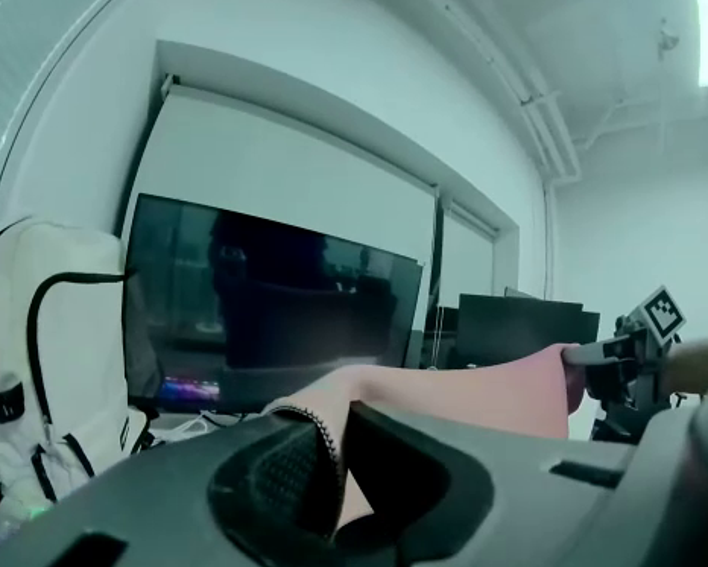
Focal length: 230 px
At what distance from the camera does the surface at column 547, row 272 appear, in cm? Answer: 216.0 centimeters
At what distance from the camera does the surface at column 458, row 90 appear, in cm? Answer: 117.5 centimeters
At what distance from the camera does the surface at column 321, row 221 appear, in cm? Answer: 82.7 centimeters
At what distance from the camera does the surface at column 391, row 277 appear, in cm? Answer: 53.7 centimeters
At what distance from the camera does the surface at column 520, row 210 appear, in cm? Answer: 162.8 centimeters
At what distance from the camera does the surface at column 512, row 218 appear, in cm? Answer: 148.0 centimeters
